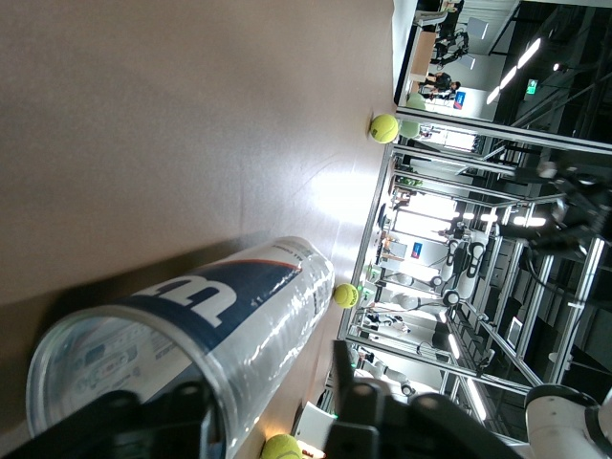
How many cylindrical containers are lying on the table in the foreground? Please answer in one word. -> One
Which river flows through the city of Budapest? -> The Danube
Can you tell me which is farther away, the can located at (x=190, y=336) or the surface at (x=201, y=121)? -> surface at (x=201, y=121)
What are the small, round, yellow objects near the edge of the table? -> Tennis balls
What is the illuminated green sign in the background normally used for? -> It shows people the way to an emergency exit.
